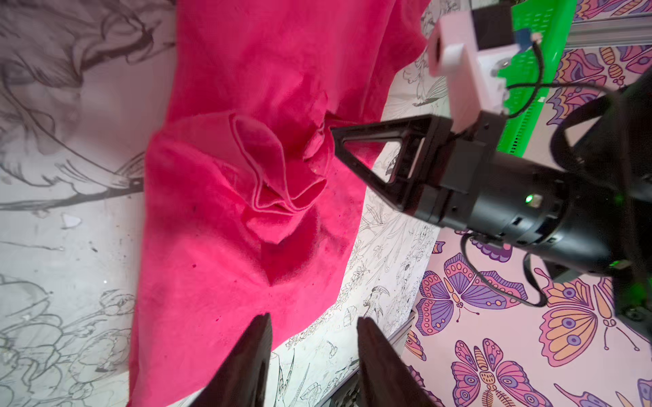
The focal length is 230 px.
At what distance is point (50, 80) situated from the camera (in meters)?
0.093

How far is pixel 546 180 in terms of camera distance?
136 mm

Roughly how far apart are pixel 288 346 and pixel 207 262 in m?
0.195

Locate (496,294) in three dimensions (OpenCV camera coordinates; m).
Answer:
(0.461, 0.228, 0.582)

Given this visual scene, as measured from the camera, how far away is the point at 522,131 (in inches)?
19.59

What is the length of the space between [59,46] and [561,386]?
892 mm

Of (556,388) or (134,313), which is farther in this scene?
(556,388)

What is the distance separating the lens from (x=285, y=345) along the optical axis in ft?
0.873

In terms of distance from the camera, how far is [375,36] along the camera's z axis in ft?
0.596

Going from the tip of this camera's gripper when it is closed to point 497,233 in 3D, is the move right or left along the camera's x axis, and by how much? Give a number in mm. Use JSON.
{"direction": "right", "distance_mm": 114}

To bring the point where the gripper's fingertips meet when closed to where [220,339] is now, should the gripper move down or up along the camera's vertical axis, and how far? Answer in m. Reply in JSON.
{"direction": "down", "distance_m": 0.039}

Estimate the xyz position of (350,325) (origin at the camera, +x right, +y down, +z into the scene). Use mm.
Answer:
(58, 201, 386)

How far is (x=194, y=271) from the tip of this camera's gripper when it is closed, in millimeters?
76

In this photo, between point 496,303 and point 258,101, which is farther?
point 496,303

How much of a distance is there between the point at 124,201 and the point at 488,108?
0.212 m

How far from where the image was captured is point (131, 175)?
0.395ft

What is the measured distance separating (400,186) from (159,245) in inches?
5.60

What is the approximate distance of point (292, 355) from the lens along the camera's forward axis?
285mm

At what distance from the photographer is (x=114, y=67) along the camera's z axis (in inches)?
4.10

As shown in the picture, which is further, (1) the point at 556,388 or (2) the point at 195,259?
(1) the point at 556,388

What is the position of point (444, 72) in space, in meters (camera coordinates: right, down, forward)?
(0.087, -0.081, 0.155)

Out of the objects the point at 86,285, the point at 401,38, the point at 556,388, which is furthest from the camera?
the point at 556,388

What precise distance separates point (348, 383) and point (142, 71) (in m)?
0.554

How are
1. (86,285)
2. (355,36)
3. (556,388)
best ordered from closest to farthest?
(86,285) < (355,36) < (556,388)

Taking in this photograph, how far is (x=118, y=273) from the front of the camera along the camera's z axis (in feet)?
0.426

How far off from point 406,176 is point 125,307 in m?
0.191

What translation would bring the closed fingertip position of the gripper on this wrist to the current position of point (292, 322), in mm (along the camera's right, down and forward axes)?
(-22, 59, 120)
